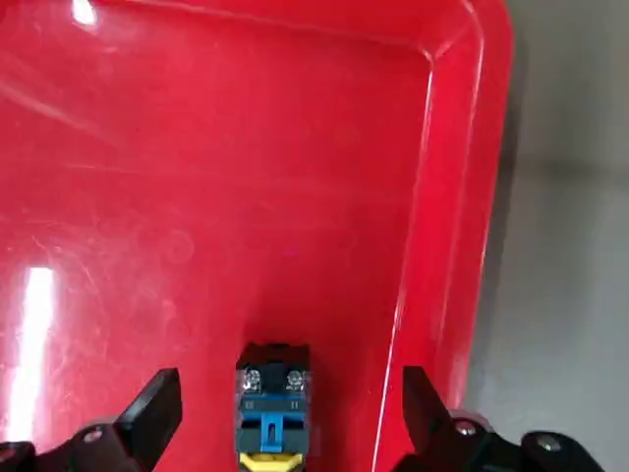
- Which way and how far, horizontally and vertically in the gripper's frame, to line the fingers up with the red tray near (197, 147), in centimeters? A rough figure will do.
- It's 5 cm left and 9 cm up in the gripper's frame.
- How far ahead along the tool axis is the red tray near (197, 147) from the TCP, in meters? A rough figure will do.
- Around 0.03 m forward.
